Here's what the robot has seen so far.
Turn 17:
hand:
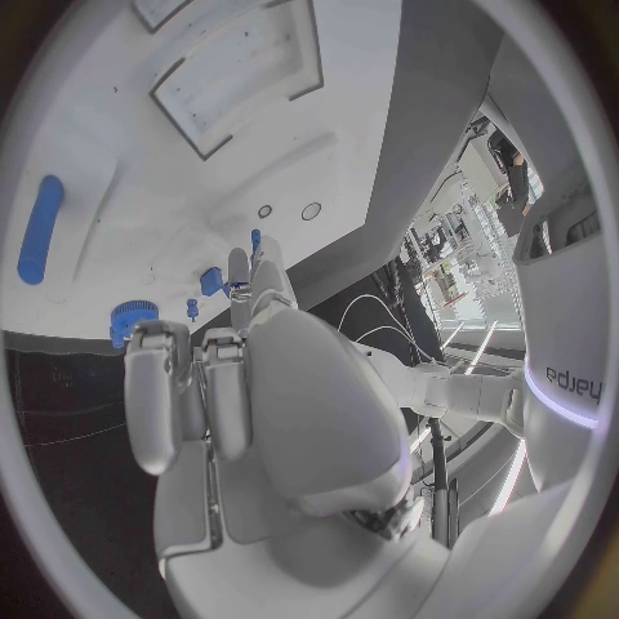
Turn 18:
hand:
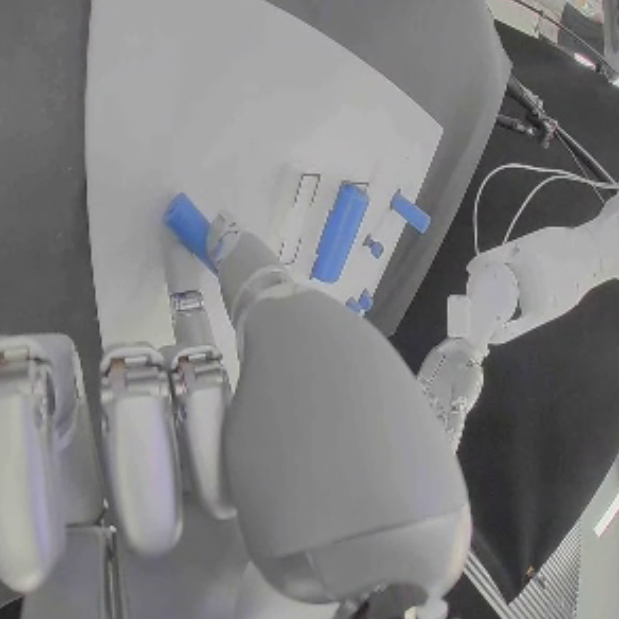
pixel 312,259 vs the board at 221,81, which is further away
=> pixel 312,259
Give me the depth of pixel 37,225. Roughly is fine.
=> 8 centimetres
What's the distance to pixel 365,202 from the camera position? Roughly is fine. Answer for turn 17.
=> 21 centimetres
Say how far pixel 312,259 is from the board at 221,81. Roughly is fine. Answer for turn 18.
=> 13 centimetres
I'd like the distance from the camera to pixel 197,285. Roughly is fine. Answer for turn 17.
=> 18 centimetres
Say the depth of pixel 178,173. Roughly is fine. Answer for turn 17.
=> 8 centimetres
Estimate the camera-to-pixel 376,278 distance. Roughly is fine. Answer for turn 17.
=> 74 centimetres
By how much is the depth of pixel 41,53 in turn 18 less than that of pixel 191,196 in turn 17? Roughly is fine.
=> 4 centimetres
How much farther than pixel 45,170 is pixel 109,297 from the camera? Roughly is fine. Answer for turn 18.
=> 5 centimetres
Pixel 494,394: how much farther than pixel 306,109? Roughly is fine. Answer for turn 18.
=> 78 centimetres
